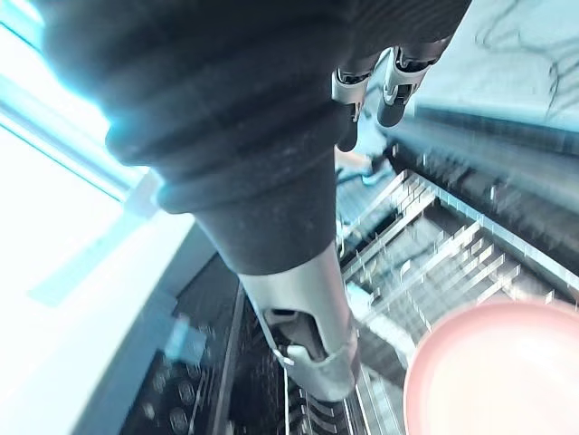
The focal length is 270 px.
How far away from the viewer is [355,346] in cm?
9.5

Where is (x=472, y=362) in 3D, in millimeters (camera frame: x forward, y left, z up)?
(283, -195, -140)

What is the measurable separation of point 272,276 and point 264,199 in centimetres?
2.5

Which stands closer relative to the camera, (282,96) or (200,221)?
(282,96)

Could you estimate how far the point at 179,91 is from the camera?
0.046 metres

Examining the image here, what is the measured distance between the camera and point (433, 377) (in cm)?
29.6

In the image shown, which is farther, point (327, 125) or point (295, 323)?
point (295, 323)

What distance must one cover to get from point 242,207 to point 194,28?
1.32 inches

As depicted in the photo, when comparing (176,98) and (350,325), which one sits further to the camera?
(350,325)

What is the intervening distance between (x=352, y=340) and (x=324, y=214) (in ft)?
0.160

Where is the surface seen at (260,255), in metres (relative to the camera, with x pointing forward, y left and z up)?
(0.071, 0.006, -0.007)

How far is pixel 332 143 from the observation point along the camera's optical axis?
60 mm

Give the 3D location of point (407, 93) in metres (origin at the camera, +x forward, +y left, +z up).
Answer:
(0.159, -0.072, 0.077)

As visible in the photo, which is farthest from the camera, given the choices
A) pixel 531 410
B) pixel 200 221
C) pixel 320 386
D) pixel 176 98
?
pixel 531 410

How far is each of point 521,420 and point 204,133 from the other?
13.95 inches

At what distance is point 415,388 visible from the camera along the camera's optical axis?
29.9 centimetres

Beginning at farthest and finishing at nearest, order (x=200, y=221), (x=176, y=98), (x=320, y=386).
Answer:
1. (x=320, y=386)
2. (x=200, y=221)
3. (x=176, y=98)

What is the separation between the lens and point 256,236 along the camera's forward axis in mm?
68

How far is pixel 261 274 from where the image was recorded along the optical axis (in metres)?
0.076

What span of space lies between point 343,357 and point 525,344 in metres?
0.284

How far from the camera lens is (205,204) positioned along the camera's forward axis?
2.44 inches

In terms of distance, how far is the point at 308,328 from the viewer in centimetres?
8.4

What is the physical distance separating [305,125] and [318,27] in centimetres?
1.6
